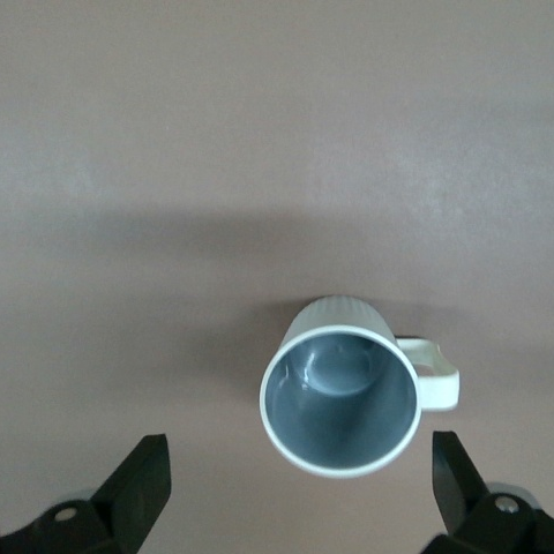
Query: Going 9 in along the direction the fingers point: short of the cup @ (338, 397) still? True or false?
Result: false
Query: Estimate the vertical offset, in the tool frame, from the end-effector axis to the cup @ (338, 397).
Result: 1.7 in down
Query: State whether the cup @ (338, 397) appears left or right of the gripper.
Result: right
